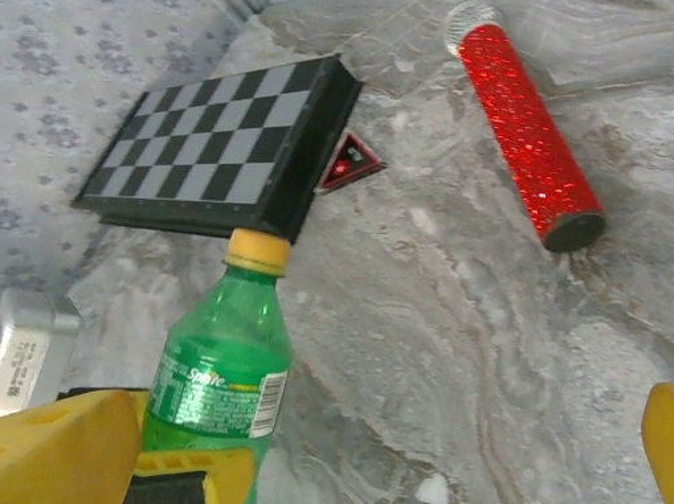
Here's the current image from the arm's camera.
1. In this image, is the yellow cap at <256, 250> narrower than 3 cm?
Yes
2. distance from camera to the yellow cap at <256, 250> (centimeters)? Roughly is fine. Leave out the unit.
25
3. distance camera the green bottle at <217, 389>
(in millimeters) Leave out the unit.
230
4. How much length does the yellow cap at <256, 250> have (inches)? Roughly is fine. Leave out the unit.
1
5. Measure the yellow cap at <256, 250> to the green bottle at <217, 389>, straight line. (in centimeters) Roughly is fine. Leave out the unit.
7
